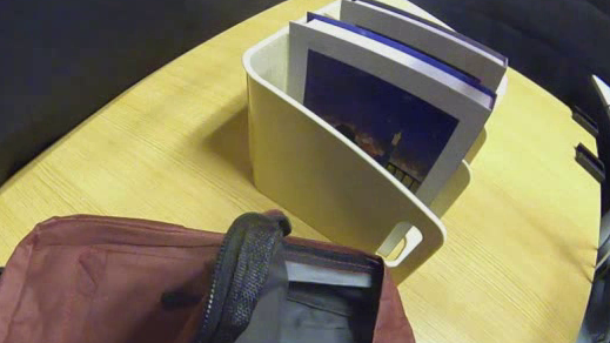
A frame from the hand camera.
(1) How far does the camera sit from the spot at (x=340, y=283)?
Solution: About 36.2 cm.
(2) how far away is the spot at (x=169, y=15) from the camera in this shot
Solution: About 48.7 cm.
(3) What's the length of the vector from the spot at (x=399, y=175) to the spot at (x=247, y=39)?
Solution: About 47.1 cm.
(4) Of the spot at (x=142, y=86) and the spot at (x=247, y=39), which one is farther from the camera?
Solution: The spot at (x=247, y=39).
(5) Is the spot at (x=337, y=34) farther from the camera than the spot at (x=399, y=175)?
Solution: No.
